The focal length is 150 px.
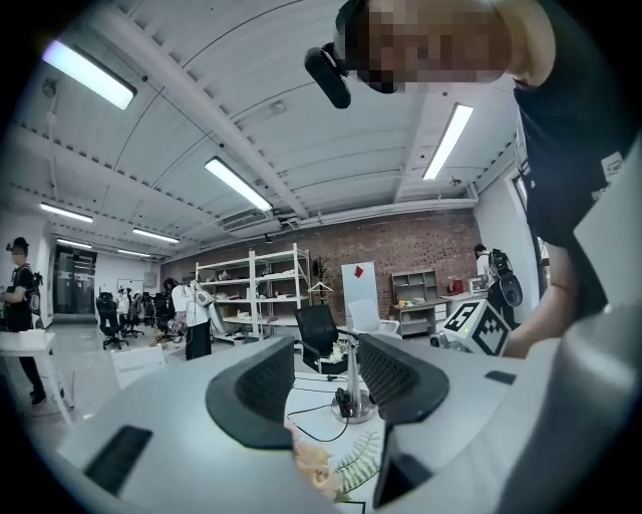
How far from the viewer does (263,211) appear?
2.543m

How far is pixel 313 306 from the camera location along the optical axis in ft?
5.789

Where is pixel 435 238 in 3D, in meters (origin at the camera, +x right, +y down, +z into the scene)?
(2.232, -0.406, 2.591)

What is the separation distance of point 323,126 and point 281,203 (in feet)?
5.696

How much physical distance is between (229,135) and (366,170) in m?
1.882

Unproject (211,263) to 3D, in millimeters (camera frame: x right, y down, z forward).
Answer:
(-3424, 143, 4008)

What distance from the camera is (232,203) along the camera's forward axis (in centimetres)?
257.4

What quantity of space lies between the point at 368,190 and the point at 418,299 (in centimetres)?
220.4

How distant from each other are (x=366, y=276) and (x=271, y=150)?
86.76 inches

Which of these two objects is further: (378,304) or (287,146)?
(378,304)

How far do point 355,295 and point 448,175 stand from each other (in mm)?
2685

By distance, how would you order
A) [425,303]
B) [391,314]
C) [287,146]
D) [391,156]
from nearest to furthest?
[287,146]
[391,156]
[425,303]
[391,314]

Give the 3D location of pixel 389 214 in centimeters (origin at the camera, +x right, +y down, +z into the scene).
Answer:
(132.8, -89.3, 282.5)

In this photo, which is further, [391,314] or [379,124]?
[391,314]

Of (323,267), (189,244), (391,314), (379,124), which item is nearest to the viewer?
(379,124)

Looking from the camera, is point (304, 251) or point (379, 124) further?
point (304, 251)

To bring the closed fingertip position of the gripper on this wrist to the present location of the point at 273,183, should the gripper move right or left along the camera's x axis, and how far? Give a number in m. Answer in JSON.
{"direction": "left", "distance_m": 0.726}

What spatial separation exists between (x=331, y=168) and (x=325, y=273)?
1942 millimetres

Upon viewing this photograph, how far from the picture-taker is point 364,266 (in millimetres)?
2324

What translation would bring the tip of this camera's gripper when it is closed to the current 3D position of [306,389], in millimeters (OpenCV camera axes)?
(-78, 486, 401)

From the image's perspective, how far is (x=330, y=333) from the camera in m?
1.658

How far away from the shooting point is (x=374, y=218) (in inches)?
117.57

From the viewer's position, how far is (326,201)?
293.2 centimetres

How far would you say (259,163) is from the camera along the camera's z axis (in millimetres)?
1619

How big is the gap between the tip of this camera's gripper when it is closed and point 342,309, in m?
2.940

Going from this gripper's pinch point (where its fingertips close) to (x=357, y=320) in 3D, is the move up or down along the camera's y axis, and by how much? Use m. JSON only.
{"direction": "down", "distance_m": 0.749}

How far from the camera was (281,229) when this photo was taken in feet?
10.913
